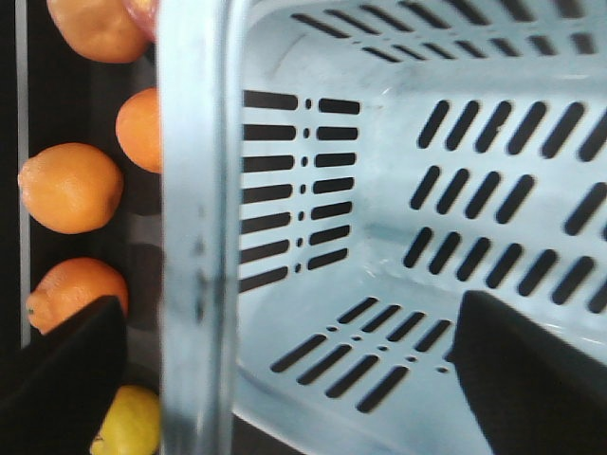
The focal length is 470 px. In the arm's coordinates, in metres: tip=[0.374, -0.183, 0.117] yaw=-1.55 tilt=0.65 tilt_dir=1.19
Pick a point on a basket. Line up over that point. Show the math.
Basket: pixel (420, 156)
Spot straight below the gripper: (294, 325)
Error right in the image ≈ -0.038 m, ignoring height (the point only appears right of the landing spot because of the viewpoint)
Error up in the image ≈ 0.039 m
Image right, in the arm's axes = (cos(yaw), sin(yaw)) = (cos(-1.55), sin(-1.55)) = (0.021, -1.000)
Image up, in the arm's axes = (-sin(yaw), cos(yaw)) = (1.000, 0.021)
Move = error right · image right + error up · image up = -0.038 · (0.021, -1.000) + 0.039 · (1.000, 0.021) = (0.038, 0.039) m
Goal = tip + move = (0.374, -0.183) + (0.038, 0.039) = (0.412, -0.144) m
Length of the move = √(0.038² + 0.039²) = 0.054 m
Lined up before moving (within 0.02 m)? 0.054 ≥ 0.02, so no
